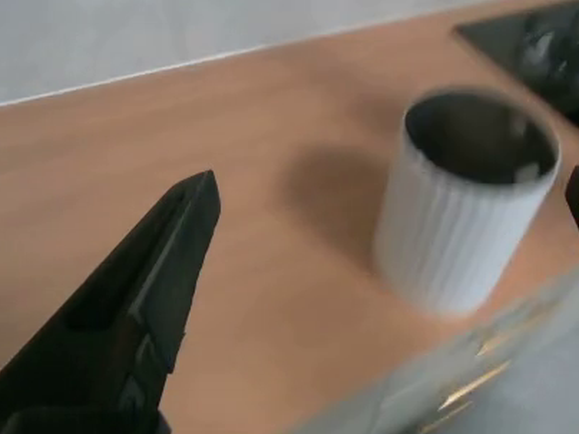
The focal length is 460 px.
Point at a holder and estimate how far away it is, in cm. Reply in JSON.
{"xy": [462, 215], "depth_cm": 38.2}
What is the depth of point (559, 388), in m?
1.28
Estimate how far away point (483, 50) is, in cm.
91.1
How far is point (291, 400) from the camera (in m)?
0.45
